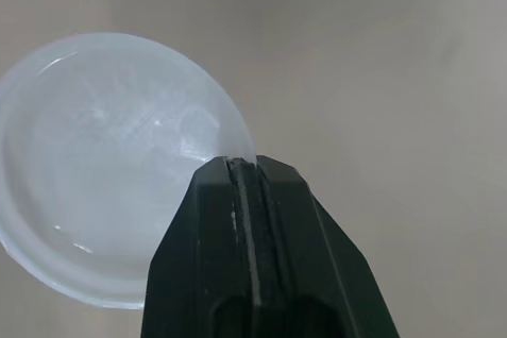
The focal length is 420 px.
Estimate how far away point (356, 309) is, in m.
0.057
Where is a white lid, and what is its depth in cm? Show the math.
Position in the image: (97, 128)
Endpoints: (18, 261), (177, 53)
Size in the image = √((177 - 18)² + (261 - 53)²) = 262 px
Physical size ≈ 6.6 cm
Depth = focal length × physical size / size in the image = 420 × 6.6 / 262 = 10.6 cm
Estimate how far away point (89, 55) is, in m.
0.104
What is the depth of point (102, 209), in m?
0.111
